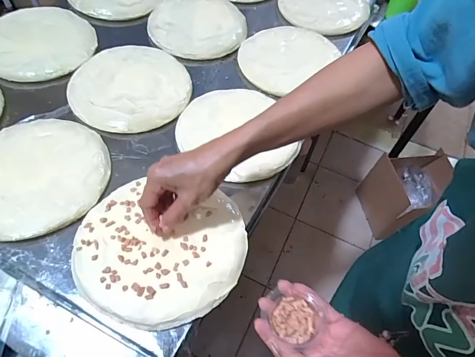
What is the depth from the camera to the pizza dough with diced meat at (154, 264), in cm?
41.3
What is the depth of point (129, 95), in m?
0.580
